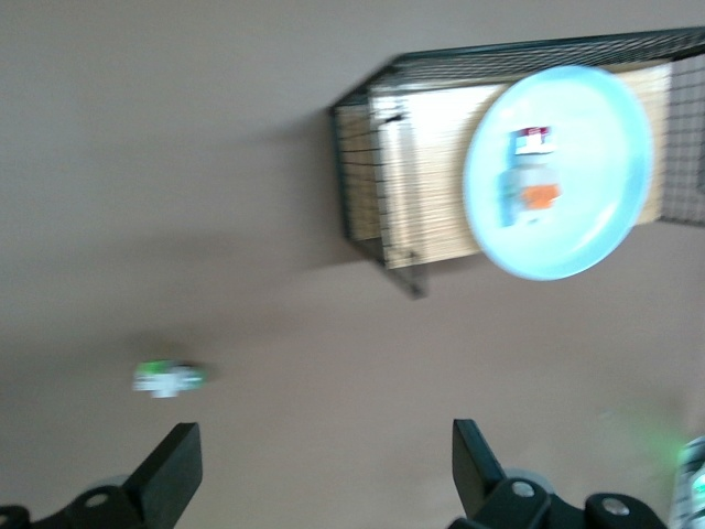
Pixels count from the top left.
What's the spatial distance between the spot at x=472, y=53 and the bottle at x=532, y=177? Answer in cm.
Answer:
Close to 13.1 cm.
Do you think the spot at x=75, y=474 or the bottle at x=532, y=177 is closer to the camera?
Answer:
The closer one is the bottle at x=532, y=177.
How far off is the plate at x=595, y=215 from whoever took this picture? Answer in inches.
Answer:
Depth: 15.9 in.
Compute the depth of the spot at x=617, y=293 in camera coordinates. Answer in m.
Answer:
About 0.651 m from the camera.
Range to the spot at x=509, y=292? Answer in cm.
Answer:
I'd say 60.6 cm.
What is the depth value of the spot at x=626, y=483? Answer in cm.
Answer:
Depth: 76.7 cm.
